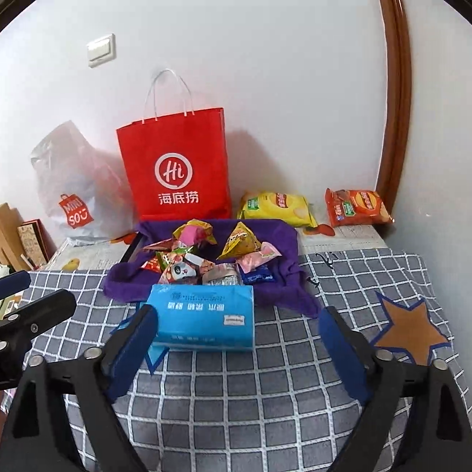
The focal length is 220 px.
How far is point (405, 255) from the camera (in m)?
0.421
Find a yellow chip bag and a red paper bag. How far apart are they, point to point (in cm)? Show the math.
Yellow chip bag: pixel (291, 208), depth ≈ 52.6 cm
Red paper bag: pixel (174, 156), depth ≈ 42.2 cm
Offset across the image ≈ 27.6 cm
Depth offset = 52.6 - 42.2 = 10.4 cm
Distance = sqrt(offset across the image^2 + depth offset^2) = sqrt(27.6^2 + 10.4^2) = 29.5 cm
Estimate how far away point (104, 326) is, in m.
0.319
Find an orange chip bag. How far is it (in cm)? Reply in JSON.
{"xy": [348, 207], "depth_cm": 52.5}
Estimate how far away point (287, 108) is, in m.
0.475
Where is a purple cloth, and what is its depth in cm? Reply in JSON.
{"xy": [277, 292], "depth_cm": 33.5}
